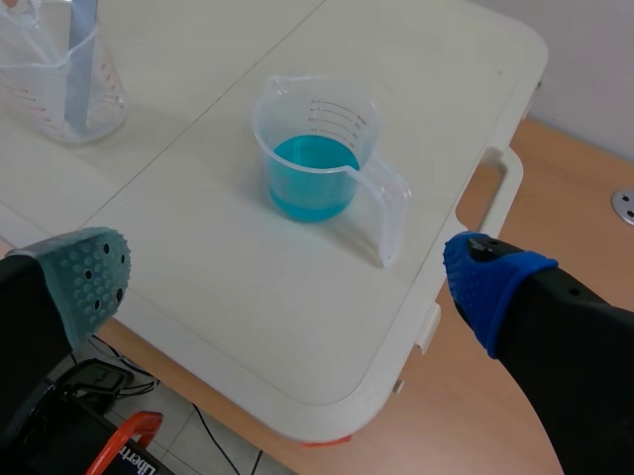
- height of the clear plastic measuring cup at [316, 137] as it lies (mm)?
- It's 83 mm tall.
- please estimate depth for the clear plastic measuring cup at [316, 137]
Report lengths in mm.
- Looks like 342 mm.
